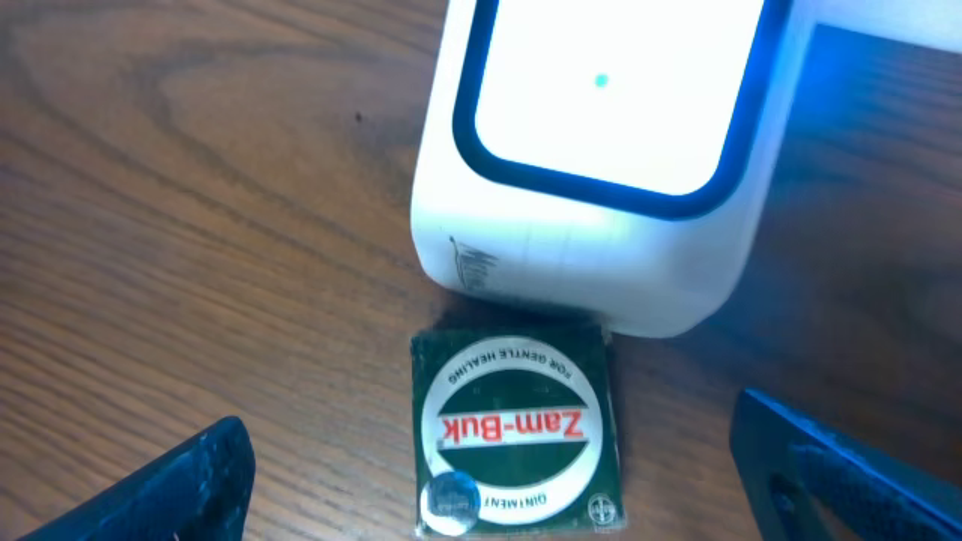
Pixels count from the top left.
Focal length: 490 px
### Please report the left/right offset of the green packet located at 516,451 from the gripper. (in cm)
1 to the right

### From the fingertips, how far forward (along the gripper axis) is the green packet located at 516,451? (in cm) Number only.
4

